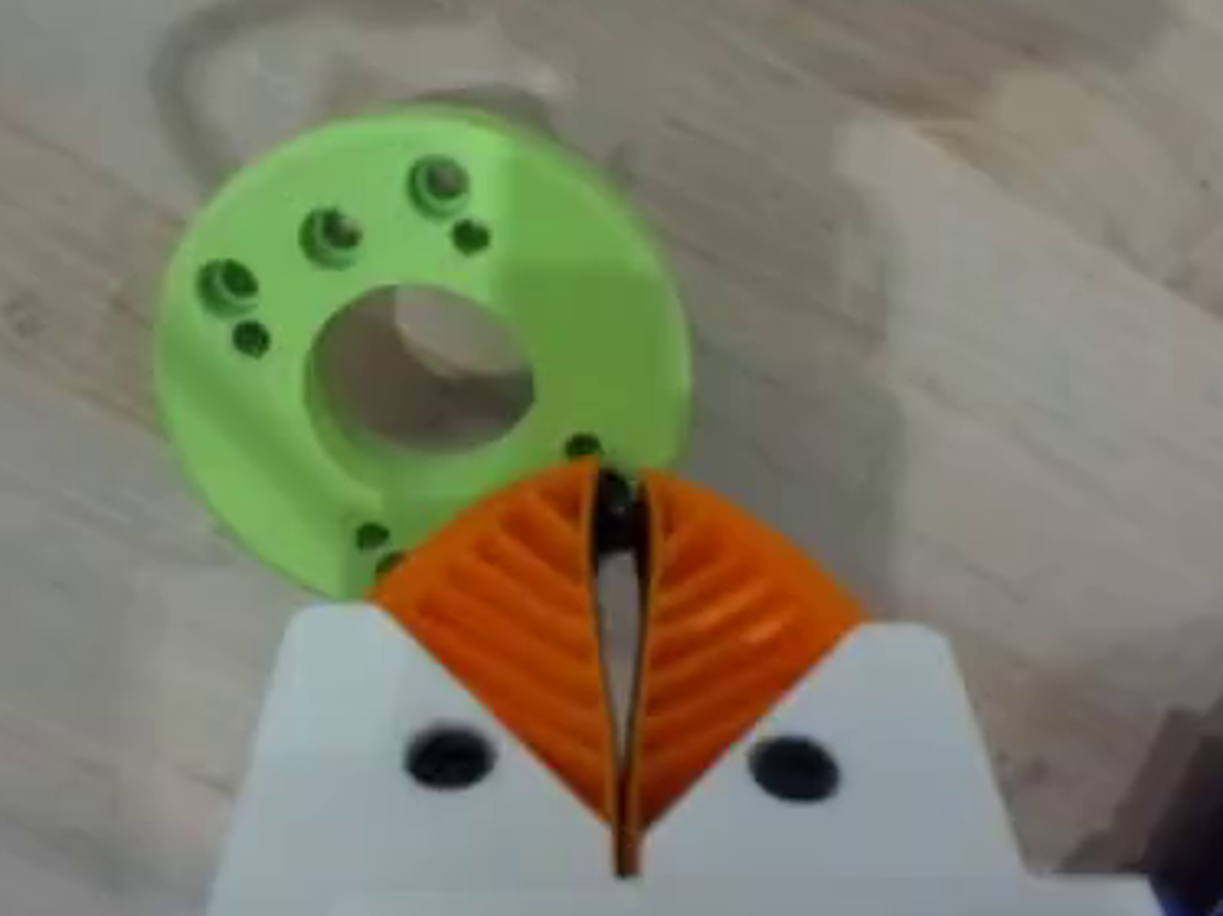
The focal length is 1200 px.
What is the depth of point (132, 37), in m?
0.247
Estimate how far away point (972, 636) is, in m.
0.294
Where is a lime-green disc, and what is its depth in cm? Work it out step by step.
Position in the image: (423, 194)
Opposite edges: (167, 431), (650, 230)
Size in the image = sqrt((650 - 167)^2 + (431 - 230)^2) = 523 px
True size: about 9.4 cm
Depth = focal length * true size / size in the image = 1200 * 9.4 / 523 = 21.6 cm
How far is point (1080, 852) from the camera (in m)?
0.314
